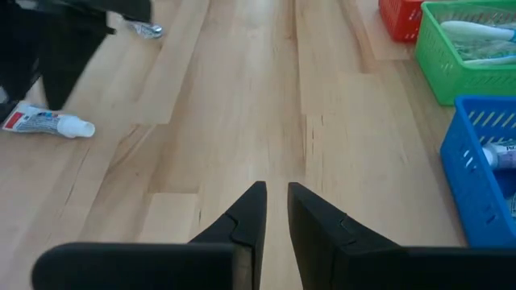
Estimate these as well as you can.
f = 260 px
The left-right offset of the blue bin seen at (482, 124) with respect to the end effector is 17 cm right.
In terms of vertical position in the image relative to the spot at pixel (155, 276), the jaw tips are further up.
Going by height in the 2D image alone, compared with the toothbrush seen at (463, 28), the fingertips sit lower.
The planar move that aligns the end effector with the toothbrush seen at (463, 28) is 20 cm right and 8 cm up.
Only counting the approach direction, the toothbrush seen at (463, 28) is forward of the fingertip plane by 19 cm.
